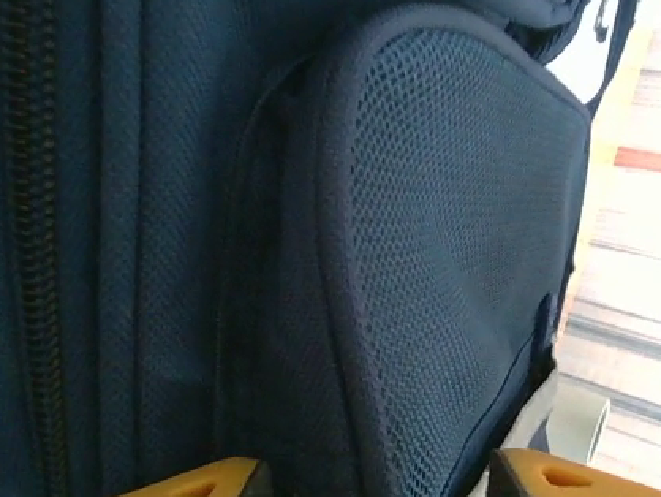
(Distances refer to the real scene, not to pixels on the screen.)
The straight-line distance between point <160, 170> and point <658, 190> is 796mm.
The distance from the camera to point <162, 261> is 80mm.
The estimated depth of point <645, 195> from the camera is 751mm.
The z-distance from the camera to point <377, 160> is 87mm.
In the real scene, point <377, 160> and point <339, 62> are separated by 14mm, point to point.
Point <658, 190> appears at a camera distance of 745mm.
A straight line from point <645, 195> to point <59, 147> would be 802mm long.
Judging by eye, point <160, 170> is 76mm from the camera.
